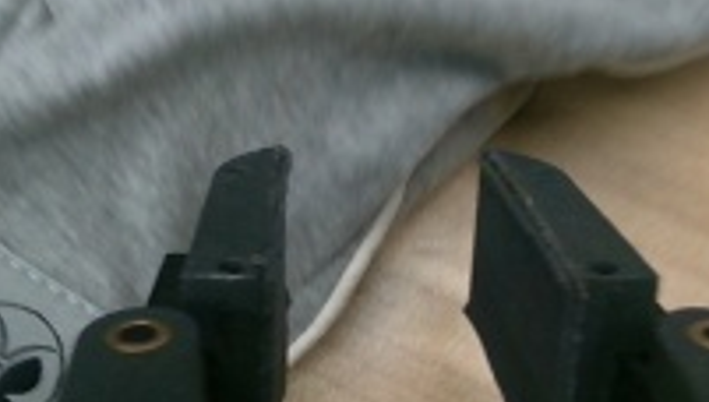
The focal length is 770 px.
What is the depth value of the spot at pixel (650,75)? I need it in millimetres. 157mm
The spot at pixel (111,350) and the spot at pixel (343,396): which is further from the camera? the spot at pixel (343,396)
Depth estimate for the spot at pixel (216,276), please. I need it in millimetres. 74mm
